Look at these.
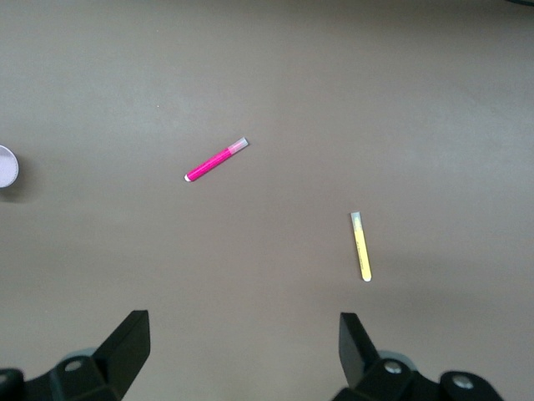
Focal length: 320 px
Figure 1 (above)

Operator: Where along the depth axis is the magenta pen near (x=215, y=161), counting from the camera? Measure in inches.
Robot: 23.6 in
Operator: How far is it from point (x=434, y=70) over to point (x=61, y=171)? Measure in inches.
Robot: 28.5 in
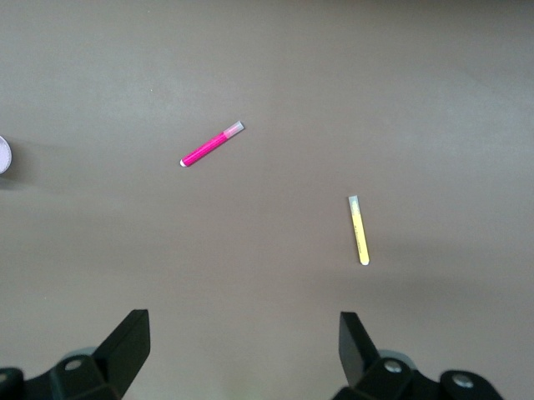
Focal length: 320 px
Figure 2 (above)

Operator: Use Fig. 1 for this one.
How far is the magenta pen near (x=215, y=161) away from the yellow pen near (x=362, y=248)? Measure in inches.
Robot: 12.5 in
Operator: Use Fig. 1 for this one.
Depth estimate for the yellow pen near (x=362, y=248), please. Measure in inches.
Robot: 23.8 in
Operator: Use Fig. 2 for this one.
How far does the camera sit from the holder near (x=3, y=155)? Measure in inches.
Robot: 23.6 in
